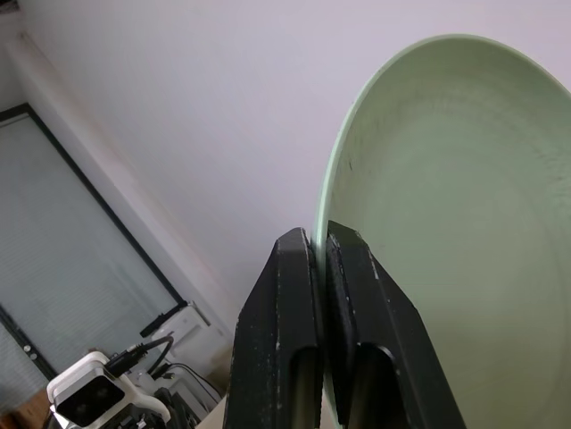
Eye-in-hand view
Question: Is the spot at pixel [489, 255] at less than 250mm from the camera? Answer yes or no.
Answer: yes

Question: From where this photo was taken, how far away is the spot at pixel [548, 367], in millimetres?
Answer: 141mm

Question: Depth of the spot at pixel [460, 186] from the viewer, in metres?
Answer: 0.147m

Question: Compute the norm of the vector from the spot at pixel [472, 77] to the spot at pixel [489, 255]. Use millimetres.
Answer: 75mm

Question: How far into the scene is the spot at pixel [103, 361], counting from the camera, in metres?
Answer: 0.277m

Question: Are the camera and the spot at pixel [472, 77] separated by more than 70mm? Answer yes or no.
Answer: yes

